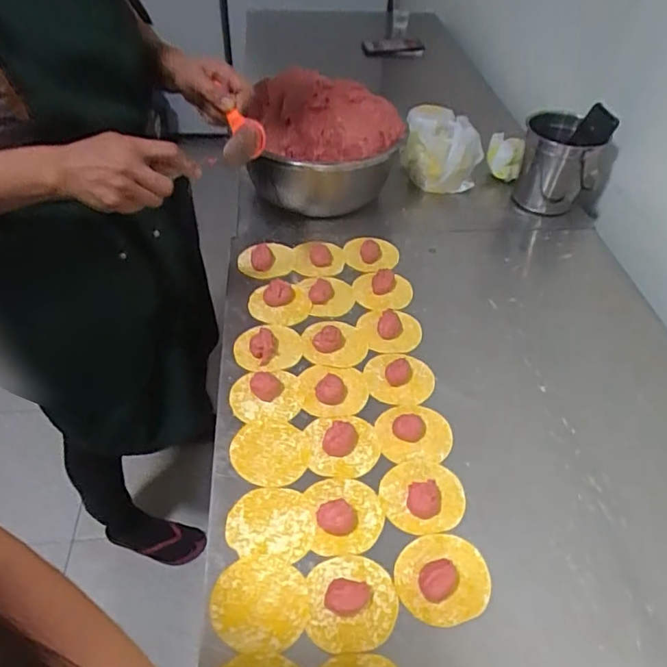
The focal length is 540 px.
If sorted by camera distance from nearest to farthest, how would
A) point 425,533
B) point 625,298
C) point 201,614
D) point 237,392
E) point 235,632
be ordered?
point 235,632, point 425,533, point 237,392, point 625,298, point 201,614

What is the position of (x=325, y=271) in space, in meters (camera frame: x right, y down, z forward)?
(-0.012, -0.092, 0.801)

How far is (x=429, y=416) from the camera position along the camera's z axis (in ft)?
2.064

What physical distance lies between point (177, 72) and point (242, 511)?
0.554 metres

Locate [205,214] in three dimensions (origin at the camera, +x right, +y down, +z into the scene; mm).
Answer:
(-222, -205, 930)

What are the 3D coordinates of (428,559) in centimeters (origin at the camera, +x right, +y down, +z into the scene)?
(9.0, 21.4, 50.8)

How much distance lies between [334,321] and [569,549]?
377 mm

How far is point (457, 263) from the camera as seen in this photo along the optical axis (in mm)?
842

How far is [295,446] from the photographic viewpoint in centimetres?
59.2

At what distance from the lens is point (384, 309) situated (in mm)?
741

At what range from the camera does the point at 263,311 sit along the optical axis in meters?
0.748

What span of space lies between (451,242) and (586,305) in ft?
0.776

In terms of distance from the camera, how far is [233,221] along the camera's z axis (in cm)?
92.9

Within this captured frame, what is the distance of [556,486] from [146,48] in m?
0.736

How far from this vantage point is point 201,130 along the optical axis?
2.428 feet

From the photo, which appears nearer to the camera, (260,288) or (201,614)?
(260,288)

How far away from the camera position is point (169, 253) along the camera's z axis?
77.2cm

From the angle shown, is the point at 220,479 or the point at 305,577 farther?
the point at 220,479

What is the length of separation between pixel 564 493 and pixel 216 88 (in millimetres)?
620

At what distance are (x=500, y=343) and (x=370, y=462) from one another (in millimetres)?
270

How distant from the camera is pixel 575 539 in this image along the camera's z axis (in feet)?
1.713

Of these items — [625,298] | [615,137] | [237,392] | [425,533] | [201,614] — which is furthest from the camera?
[201,614]

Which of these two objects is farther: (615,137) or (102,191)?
(615,137)
